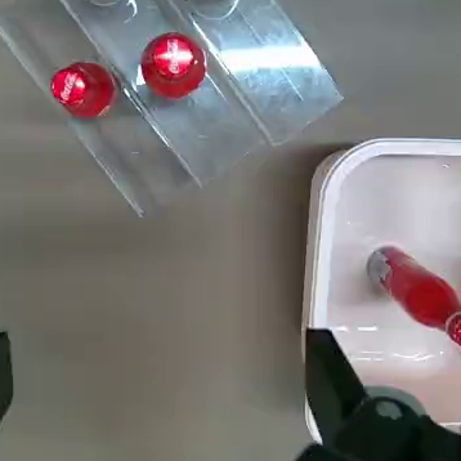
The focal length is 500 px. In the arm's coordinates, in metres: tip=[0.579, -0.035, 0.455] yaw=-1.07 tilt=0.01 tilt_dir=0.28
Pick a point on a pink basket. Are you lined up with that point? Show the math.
Pink basket: at (329, 235)
Where the gripper would land: (183, 166)
Error right in the image: about 0.137 m
Error up in the image: about -0.049 m
Image right, in the arm's axes = (cos(yaw), sin(yaw)) = (cos(-1.07), sin(-1.07)) = (0.480, -0.877)
Image up, in the arm's axes = (-sin(yaw), cos(yaw)) = (0.877, 0.480)
Move = error right * image right + error up * image up = 0.137 * (0.480, -0.877) + (-0.049) * (0.877, 0.480) = (0.023, -0.144) m
New position = tip + move = (0.579, -0.035) + (0.023, -0.144) = (0.602, -0.179) m
Distance to move = sqrt(0.023^2 + (-0.144)^2) = 0.146 m
Lined up (within 0.02 m)? 0.146 >= 0.02, so no
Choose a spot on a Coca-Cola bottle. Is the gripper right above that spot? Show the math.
Coca-Cola bottle: at (425, 296)
Where the gripper would land: (183, 166)
Error right in the image: about 0.241 m
Error up in the image: about -0.120 m
Image right, in the arm's axes = (cos(yaw), sin(yaw)) = (cos(-1.07), sin(-1.07)) = (0.480, -0.877)
Image up, in the arm's axes = (-sin(yaw), cos(yaw)) = (0.877, 0.480)
Move = error right * image right + error up * image up = 0.241 * (0.480, -0.877) + (-0.120) * (0.877, 0.480) = (0.010, -0.269) m
New position = tip + move = (0.579, -0.035) + (0.010, -0.269) = (0.589, -0.304) m
Distance to move = sqrt(0.010^2 + (-0.269)^2) = 0.269 m
Lined up (within 0.02 m)? 0.269 >= 0.02, so no
